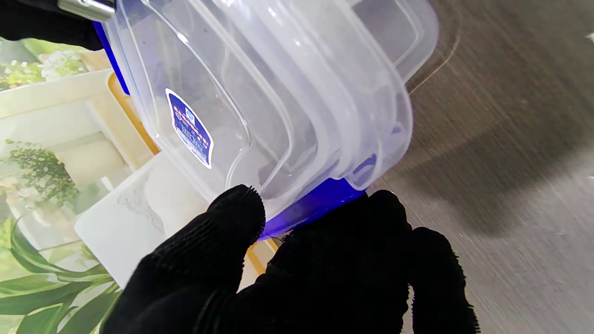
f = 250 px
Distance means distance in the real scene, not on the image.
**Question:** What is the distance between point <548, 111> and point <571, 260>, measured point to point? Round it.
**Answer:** I get 6cm.

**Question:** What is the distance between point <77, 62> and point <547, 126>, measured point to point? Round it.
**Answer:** I get 57cm.

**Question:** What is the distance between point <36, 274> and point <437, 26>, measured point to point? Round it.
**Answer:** I get 43cm.

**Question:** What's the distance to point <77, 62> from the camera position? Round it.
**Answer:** 41cm, roughly.

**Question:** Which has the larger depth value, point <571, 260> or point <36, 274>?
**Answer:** I think point <36, 274>.

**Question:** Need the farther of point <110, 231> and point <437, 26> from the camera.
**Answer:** Point <110, 231> sits farther back.

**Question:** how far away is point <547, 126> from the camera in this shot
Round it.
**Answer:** It's about 8cm away.

